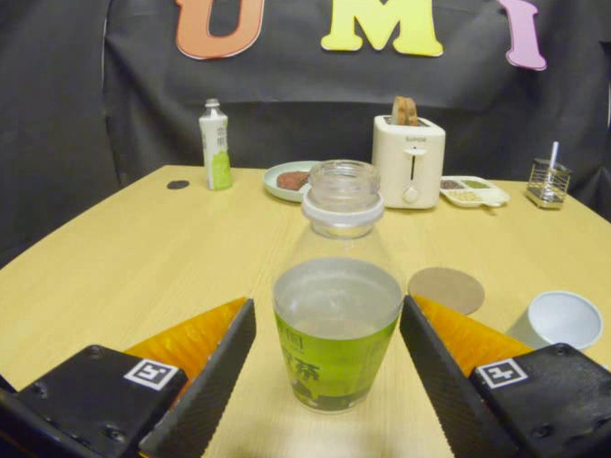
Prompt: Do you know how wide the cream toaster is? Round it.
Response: Around 12 centimetres.

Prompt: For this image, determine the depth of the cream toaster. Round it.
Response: Around 48 centimetres.

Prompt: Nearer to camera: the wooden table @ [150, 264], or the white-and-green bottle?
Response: The wooden table.

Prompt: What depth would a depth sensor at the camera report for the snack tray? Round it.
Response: Around 56 centimetres.

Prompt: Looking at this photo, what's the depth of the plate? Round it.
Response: Around 55 centimetres.

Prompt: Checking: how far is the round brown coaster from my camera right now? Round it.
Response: Around 28 centimetres.

